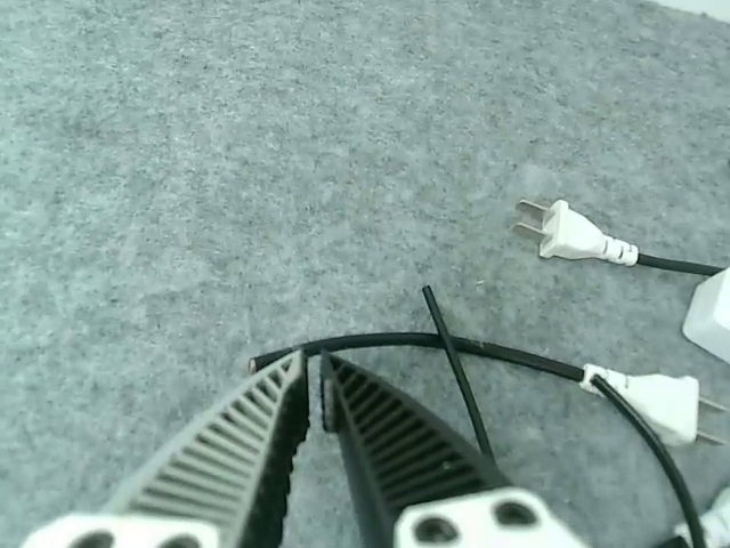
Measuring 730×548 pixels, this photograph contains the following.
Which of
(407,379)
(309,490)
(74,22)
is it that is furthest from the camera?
(74,22)

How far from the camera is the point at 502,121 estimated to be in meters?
0.250

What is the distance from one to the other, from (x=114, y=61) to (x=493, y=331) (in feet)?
0.675

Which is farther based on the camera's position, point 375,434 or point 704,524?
point 704,524

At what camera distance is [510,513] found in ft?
0.242

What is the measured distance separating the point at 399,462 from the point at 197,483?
0.032 m

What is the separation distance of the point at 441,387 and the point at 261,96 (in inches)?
6.01

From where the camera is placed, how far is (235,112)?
23.1 cm

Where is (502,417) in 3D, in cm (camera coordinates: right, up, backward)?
(4.9, -5.0, -18.2)

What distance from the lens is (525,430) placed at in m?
0.181

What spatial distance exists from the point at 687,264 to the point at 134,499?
22.3 cm

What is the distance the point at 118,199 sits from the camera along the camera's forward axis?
202mm

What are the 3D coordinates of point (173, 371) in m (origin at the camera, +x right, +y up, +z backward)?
(-0.064, -0.033, -0.174)

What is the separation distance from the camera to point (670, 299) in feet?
0.704

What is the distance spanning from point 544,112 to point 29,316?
23.9cm

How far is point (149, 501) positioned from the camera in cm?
7.7

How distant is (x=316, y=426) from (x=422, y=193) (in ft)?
0.356

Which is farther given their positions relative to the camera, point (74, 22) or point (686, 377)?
point (74, 22)

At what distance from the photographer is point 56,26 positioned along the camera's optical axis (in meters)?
0.241

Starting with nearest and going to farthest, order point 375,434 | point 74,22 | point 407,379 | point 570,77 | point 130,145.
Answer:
point 375,434 < point 407,379 < point 130,145 < point 74,22 < point 570,77

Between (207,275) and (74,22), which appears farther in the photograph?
(74,22)

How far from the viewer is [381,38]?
10.49 inches

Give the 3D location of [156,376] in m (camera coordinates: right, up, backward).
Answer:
(-0.069, -0.034, -0.173)
